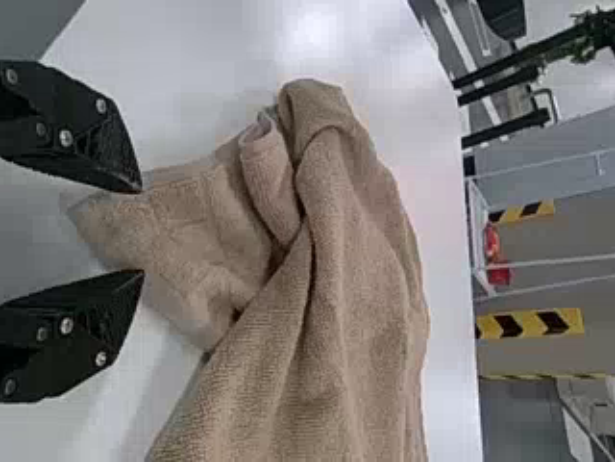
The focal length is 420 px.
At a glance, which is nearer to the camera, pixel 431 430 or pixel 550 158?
pixel 431 430

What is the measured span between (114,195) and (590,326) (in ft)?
7.237

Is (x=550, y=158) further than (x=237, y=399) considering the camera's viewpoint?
Yes

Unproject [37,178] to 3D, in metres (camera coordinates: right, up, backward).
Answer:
(-0.120, 0.024, -0.179)

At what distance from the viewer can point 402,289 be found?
0.310m

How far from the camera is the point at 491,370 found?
256.5 cm

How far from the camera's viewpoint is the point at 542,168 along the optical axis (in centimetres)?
234.1

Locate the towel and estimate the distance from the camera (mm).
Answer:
[200,241], 237 mm

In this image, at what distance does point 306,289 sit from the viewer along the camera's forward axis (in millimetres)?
253

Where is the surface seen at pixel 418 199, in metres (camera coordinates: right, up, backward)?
(0.144, 0.042, -0.556)

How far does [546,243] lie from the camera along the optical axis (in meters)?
2.167

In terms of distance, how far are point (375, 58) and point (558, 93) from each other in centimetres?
1020.6

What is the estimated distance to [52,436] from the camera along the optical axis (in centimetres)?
16.0

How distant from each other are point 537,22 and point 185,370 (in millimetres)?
10982

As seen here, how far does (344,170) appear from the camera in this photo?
12.12 inches

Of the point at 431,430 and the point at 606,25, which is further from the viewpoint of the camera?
the point at 606,25

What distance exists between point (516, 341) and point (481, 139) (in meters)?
1.030

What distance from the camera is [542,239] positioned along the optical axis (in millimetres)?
2188
